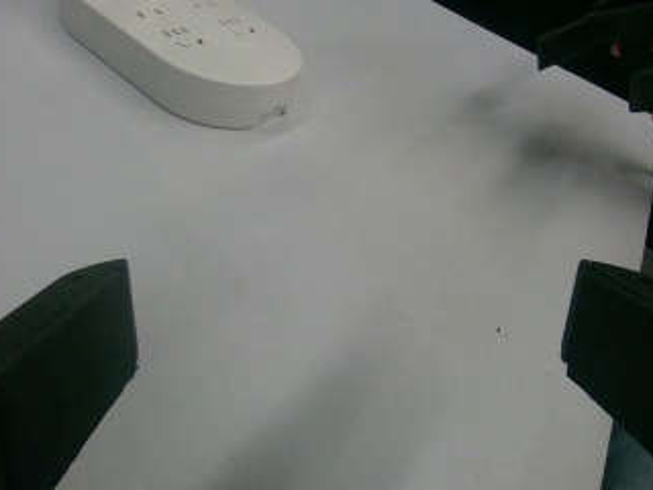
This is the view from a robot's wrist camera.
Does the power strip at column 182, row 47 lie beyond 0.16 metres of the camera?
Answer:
yes
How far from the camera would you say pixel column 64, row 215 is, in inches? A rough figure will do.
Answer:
roughly 7 inches
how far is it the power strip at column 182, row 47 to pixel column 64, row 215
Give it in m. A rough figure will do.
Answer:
roughly 0.12 metres
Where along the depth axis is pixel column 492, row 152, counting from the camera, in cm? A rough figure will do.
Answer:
roughly 34 centimetres
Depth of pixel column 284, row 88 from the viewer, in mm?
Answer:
roughly 263 millimetres
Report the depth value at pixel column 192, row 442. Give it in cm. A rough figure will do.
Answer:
roughly 15 centimetres
